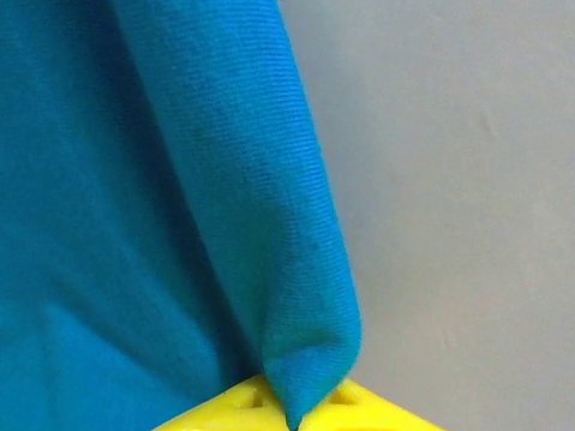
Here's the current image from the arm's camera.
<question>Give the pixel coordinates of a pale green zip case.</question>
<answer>can't see any pale green zip case</answer>
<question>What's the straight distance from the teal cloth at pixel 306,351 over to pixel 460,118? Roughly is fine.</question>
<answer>approx. 5 centimeters</answer>
